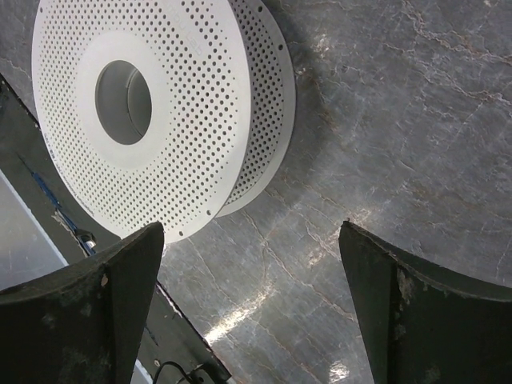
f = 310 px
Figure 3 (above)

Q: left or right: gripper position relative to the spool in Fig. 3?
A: Right.
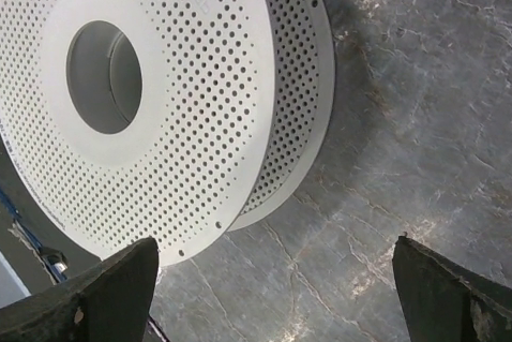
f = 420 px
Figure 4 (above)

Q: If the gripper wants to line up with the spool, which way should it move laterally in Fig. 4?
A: Left.
